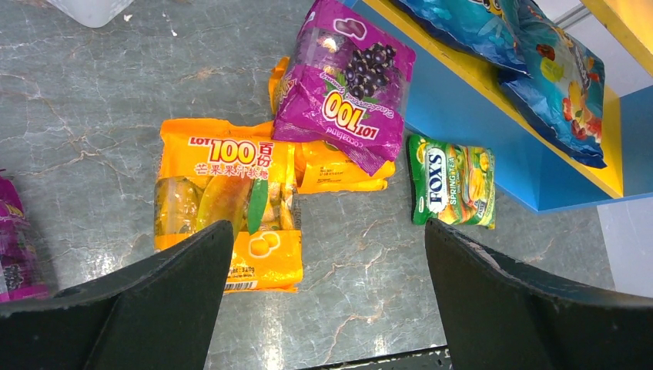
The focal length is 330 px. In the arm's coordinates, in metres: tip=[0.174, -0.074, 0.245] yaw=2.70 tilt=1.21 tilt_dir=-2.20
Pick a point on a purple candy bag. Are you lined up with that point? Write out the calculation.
Purple candy bag: at (347, 76)
Spot straight below the gripper: (243, 255)
Error right in the image ≈ 0.080 m
Error up in the image ≈ 0.176 m
Image right, in the arm's axes = (cos(yaw), sin(yaw)) = (cos(2.70), sin(2.70)) = (-0.904, 0.427)
Image up, in the arm's axes = (-sin(yaw), cos(yaw)) = (-0.427, -0.904)
Move = error right * image right + error up * image up = 0.080 * (-0.904, 0.427) + 0.176 * (-0.427, -0.904) = (-0.147, -0.125) m
Goal = tip + move = (0.174, -0.074) + (-0.147, -0.125) = (0.027, -0.199) m
Length of the move = sqrt((-0.147)^2 + (-0.125)^2) = 0.193 m
Lined up (within 0.02 m)? 0.193 >= 0.02, so no
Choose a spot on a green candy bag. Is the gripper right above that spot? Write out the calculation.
Green candy bag: at (452, 169)
Spot straight below the gripper: (243, 255)
Error right in the image ≈ 0.313 m
Error up in the image ≈ 0.142 m
Image right, in the arm's axes = (cos(yaw), sin(yaw)) = (cos(2.70), sin(2.70)) = (-0.904, 0.427)
Image up, in the arm's axes = (-sin(yaw), cos(yaw)) = (-0.427, -0.904)
Move = error right * image right + error up * image up = 0.313 * (-0.904, 0.427) + 0.142 * (-0.427, -0.904) = (-0.344, 0.005) m
Goal = tip + move = (0.174, -0.074) + (-0.344, 0.005) = (-0.170, -0.069) m
Length of the move = sqrt((-0.344)^2 + 0.005^2) = 0.344 m
Lined up (within 0.02 m)? 0.344 >= 0.02, so no
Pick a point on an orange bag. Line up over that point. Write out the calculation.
Orange bag: at (225, 180)
Spot straight below the gripper: (243, 255)
Error right in the image ≈ -0.022 m
Error up in the image ≈ 0.066 m
Image right, in the arm's axes = (cos(yaw), sin(yaw)) = (cos(2.70), sin(2.70)) = (-0.904, 0.427)
Image up, in the arm's axes = (-sin(yaw), cos(yaw)) = (-0.427, -0.904)
Move = error right * image right + error up * image up = -0.022 * (-0.904, 0.427) + 0.066 * (-0.427, -0.904) = (-0.008, -0.069) m
Goal = tip + move = (0.174, -0.074) + (-0.008, -0.069) = (0.166, -0.143) m
Length of the move = sqrt((-0.008)^2 + (-0.069)^2) = 0.069 m
Lined up before moving (within 0.02 m)? 0.069 >= 0.02, so no
